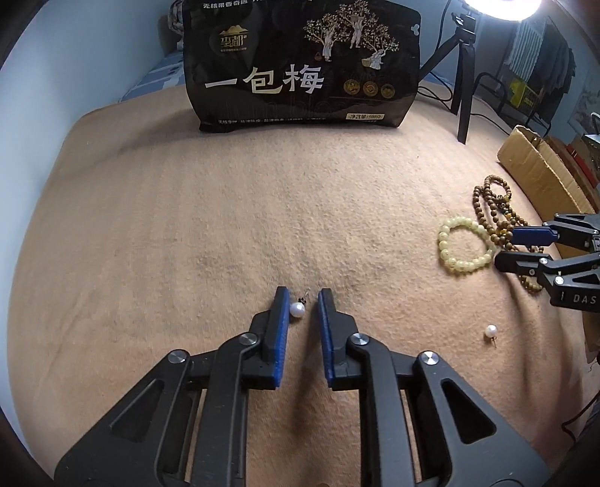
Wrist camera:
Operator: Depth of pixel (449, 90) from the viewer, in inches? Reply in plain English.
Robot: Depth: 15.6 inches.
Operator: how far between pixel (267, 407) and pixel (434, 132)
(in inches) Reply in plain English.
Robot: Estimated: 13.0 inches.
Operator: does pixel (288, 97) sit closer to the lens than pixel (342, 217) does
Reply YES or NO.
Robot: NO
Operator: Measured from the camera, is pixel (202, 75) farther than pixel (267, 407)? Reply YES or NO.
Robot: YES
